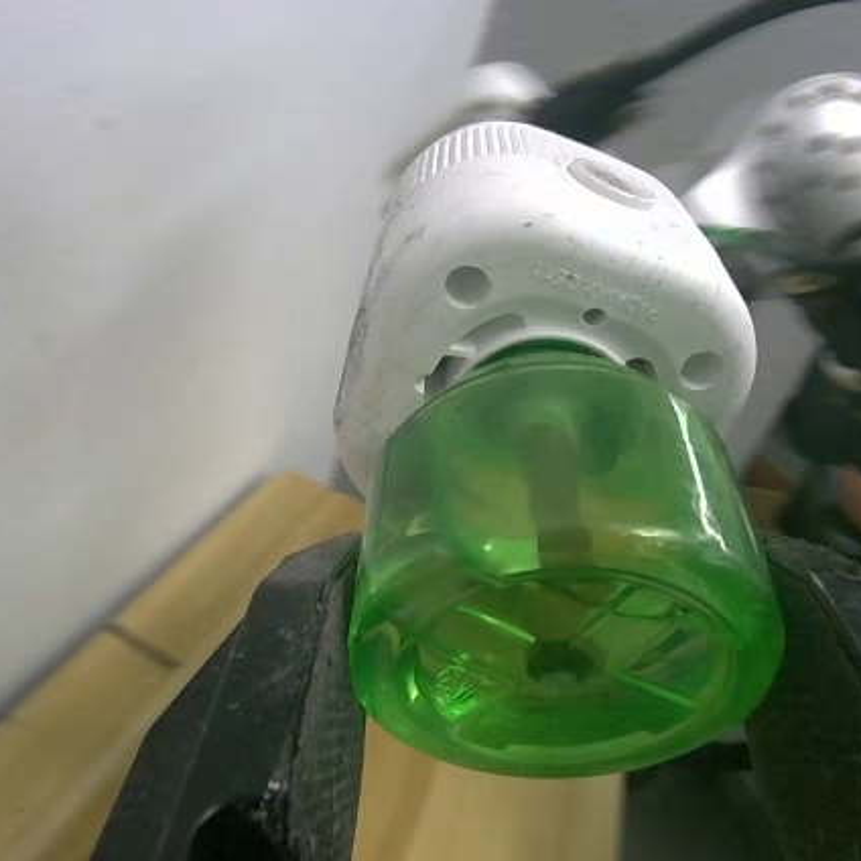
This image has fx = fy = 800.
Depth to the green translucent plastic bottle located at [567, 614], please. Report lengths in cm. Roughly is fine. Digits only. 8
Can I get the width of the green translucent plastic bottle located at [567, 614] (cm)? Roughly is fine. Digits only. 4
